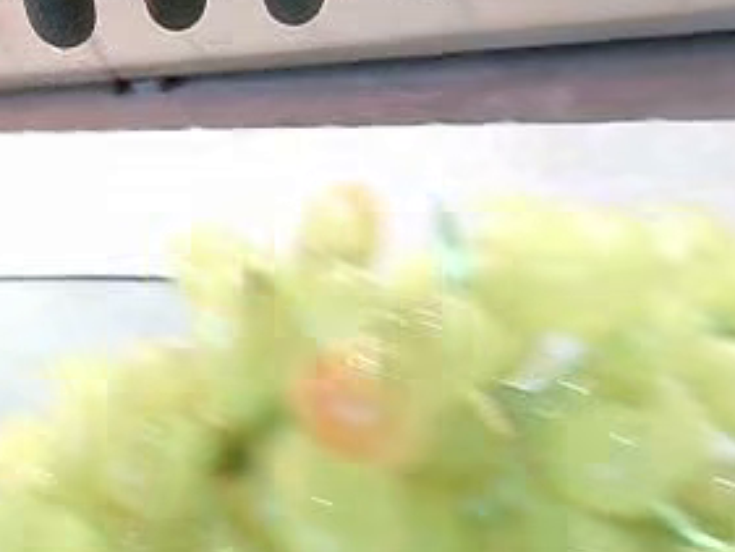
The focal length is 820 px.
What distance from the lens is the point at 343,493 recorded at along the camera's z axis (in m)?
0.15

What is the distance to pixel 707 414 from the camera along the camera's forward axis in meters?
0.17

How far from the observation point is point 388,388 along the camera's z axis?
0.14m

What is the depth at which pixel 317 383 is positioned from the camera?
0.14 meters

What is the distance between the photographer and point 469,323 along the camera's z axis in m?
0.13

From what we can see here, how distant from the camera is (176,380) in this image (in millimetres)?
174
